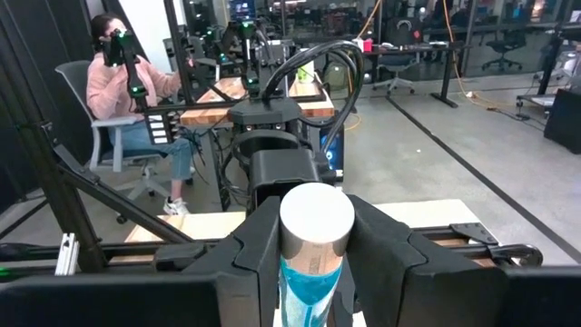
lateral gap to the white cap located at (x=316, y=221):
2mm left
